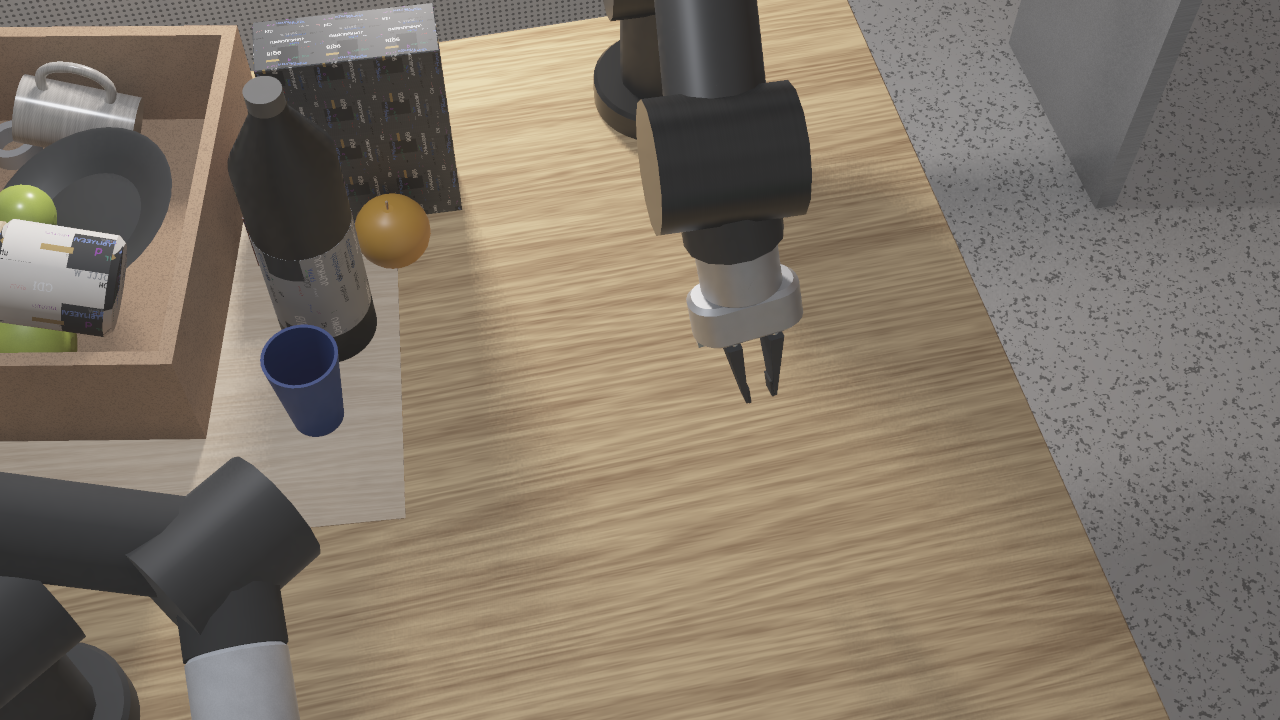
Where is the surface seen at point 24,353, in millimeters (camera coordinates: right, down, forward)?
(-511, -5, 1214)

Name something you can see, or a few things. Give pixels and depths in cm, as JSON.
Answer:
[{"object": "bottle", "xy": [300, 219], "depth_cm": 118.6}, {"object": "box", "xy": [370, 98], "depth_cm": 131.3}]

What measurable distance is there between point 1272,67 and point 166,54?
190.3cm

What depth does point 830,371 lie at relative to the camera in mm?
1356

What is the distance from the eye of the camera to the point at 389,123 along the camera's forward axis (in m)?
1.343

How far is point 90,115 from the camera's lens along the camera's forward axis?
142.6 cm

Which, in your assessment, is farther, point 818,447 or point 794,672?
point 818,447

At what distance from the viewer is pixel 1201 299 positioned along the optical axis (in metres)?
2.240

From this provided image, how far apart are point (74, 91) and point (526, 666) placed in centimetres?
72.9

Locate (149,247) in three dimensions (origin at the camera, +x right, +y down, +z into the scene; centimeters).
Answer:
(-47.8, -11.0, 142.6)

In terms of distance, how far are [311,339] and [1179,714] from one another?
48.65 inches

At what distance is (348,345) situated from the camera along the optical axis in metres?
1.343

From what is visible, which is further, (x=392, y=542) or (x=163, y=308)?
(x=163, y=308)

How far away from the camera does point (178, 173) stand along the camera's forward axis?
1.480 m

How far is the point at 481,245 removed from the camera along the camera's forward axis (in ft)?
4.713

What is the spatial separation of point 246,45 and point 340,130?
1.999 ft

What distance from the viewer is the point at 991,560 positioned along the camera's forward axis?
1.249 m

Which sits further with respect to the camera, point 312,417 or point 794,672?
point 312,417
